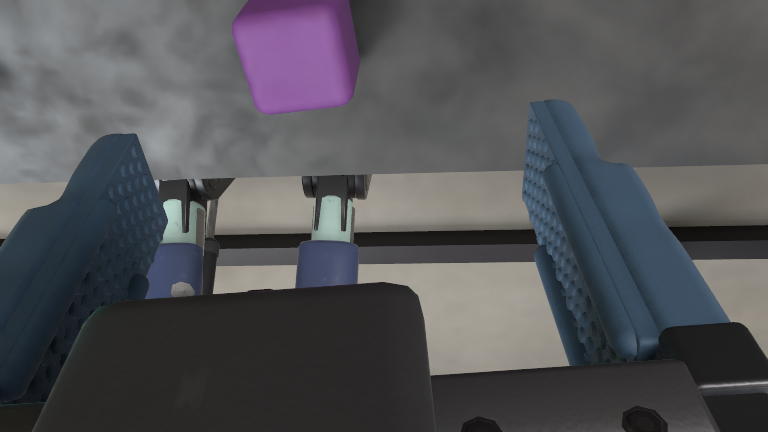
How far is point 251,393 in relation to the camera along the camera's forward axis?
0.048m

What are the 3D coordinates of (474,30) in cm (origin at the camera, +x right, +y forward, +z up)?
(3.7, 25.4, 7.7)

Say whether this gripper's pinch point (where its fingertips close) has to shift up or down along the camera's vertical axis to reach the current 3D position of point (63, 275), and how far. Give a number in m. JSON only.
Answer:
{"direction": "down", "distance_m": 0.024}

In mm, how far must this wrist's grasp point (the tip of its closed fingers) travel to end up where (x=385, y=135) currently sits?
132

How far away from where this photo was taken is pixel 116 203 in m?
0.136

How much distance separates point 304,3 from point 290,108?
39mm

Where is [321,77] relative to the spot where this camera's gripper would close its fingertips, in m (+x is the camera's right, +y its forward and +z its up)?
(-0.011, 0.070, 0.038)

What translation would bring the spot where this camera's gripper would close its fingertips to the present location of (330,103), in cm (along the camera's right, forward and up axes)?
(-0.9, 7.7, 3.0)

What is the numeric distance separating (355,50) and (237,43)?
4.9 cm

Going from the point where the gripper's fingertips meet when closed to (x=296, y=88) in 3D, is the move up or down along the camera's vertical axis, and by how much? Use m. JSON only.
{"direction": "up", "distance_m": 0.035}

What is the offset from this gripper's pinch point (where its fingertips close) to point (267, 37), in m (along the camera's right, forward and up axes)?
(-0.030, 0.062, 0.050)

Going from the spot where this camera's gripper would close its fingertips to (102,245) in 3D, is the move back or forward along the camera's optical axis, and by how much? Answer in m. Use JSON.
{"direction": "back", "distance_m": 0.029}

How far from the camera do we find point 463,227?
1.336 meters

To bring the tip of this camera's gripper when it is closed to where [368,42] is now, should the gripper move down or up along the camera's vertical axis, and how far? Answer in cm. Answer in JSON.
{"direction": "up", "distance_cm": 6.0}

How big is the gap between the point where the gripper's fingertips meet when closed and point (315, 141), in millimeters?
136

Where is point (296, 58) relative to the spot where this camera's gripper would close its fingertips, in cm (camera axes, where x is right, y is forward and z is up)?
(-2.0, 6.6, 4.4)

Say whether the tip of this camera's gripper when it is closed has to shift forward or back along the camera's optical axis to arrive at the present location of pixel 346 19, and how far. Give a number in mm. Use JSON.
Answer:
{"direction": "forward", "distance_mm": 77}

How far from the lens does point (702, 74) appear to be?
0.260 metres

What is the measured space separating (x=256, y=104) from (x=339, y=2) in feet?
0.163

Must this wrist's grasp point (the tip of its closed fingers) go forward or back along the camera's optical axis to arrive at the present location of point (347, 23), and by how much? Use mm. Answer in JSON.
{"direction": "forward", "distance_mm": 78}
